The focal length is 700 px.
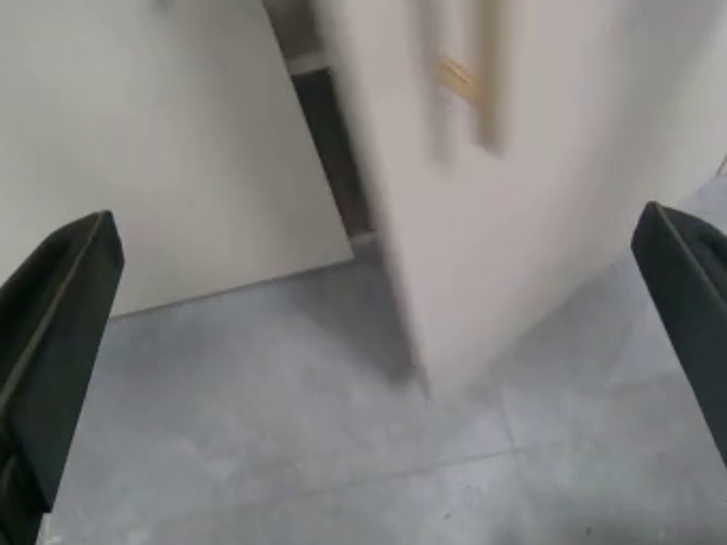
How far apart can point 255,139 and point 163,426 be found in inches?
17.88

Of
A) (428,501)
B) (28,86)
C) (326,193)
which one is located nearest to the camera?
(28,86)

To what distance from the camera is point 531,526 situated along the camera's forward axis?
78.5 cm

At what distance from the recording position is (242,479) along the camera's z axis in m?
0.834

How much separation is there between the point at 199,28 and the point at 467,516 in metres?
0.597

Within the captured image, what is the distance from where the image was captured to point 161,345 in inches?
35.48

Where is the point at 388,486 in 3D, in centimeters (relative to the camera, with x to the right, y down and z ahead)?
(2.7, 24.7, 81.4)

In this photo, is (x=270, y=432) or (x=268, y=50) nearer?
(x=268, y=50)

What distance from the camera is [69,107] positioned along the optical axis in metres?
0.495

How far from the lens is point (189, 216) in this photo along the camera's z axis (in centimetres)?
65.5

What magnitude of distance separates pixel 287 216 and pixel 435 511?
37.9cm

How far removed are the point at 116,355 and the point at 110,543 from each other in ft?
0.759

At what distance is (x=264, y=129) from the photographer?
559 mm

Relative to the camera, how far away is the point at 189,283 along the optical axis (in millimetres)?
773

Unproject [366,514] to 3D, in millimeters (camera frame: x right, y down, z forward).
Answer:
(3, 278, 807)

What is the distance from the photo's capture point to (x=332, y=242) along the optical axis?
2.463 ft

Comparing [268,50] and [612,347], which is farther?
[612,347]

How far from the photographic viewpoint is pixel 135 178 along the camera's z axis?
0.586 metres

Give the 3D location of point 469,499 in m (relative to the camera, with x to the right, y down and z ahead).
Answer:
(0.119, 0.257, 0.801)

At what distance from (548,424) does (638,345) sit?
5.64 inches

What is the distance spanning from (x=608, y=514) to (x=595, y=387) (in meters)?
0.139

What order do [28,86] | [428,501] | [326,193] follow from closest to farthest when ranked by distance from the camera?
1. [28,86]
2. [326,193]
3. [428,501]
